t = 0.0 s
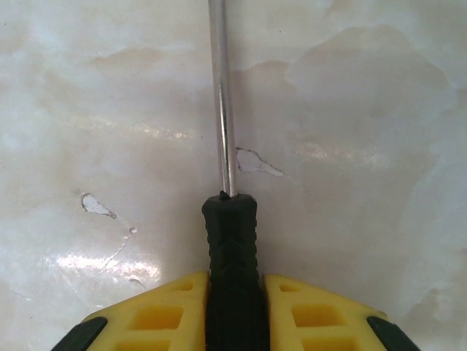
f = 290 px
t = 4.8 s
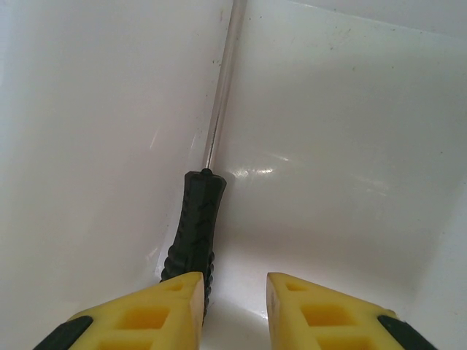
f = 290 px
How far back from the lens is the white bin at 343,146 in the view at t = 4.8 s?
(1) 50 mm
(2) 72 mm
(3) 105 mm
(3)
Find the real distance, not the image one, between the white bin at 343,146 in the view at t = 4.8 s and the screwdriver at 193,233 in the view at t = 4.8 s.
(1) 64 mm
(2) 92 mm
(1)
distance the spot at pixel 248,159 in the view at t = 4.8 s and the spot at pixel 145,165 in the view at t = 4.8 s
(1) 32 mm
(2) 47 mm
(2)
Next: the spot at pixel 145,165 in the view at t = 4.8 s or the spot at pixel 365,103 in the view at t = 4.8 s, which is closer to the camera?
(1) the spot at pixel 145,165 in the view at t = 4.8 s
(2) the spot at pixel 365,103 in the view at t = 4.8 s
(2)
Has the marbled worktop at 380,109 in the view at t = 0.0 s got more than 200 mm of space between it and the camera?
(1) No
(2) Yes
(1)
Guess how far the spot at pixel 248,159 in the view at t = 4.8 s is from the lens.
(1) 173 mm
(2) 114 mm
(2)
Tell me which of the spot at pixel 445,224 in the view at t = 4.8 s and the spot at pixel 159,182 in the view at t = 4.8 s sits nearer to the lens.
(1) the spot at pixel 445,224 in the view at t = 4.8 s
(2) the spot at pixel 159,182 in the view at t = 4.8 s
(1)
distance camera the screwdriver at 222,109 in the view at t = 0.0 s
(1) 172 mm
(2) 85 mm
(2)
